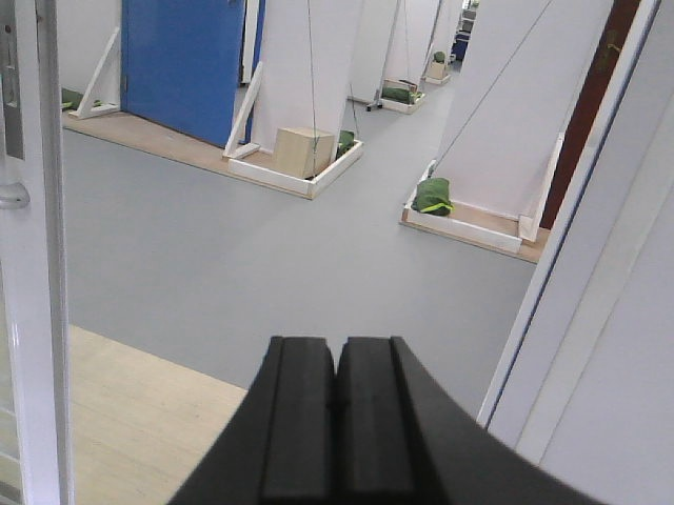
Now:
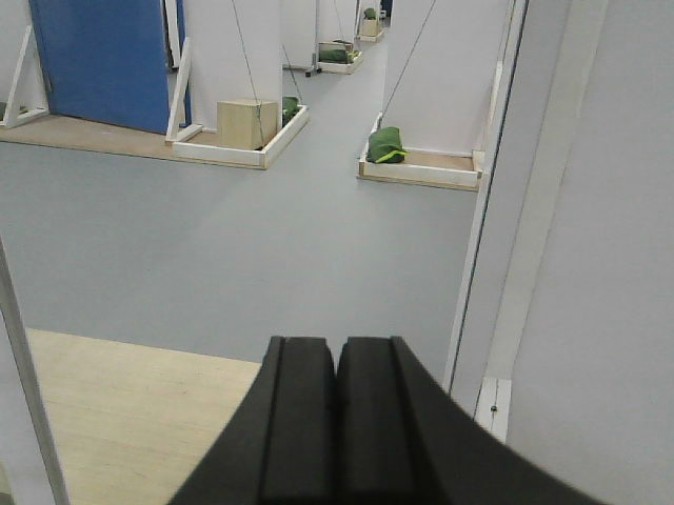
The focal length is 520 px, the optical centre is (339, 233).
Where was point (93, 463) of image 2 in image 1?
[99, 471]
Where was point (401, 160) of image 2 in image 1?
[446, 213]
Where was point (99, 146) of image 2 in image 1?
[160, 150]
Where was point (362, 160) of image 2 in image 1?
[407, 207]
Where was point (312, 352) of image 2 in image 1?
on the gripper
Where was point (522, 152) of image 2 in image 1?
[571, 294]
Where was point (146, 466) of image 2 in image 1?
[149, 485]
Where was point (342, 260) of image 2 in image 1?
[371, 307]
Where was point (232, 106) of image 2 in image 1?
[291, 134]
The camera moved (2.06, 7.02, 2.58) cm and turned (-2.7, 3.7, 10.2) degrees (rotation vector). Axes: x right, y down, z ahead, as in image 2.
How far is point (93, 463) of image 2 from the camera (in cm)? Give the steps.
In image 1: (99, 471)
Lens distortion: small
Without the rotation = (99, 471) rotated by (2.7, -3.7, -10.2) degrees = (108, 490)
Disparity in y = 490 − 463 = 27 px
Pixels from centre = 490 − 233 = 257 px
Depth = (focal length × move down − pixels from centre × move ahead) / disparity = (520 × 7.02 − 257 × 2.58) / 27 = (3650.4 − 663.06) / 27 = 2987.34 / 27 = 110.6 cm
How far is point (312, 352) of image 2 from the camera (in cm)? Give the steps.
In image 1: it moves with the camera, so can't triangulate
Depth by eye ≈ 10.1 cm
